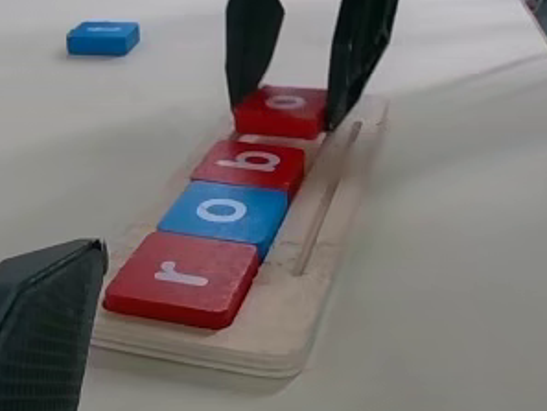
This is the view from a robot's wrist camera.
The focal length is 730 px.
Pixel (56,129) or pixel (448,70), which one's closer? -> pixel (56,129)
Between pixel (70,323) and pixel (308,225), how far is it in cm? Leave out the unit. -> 13.5
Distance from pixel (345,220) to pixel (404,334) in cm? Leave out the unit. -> 5.2
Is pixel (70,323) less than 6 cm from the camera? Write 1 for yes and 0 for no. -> 0
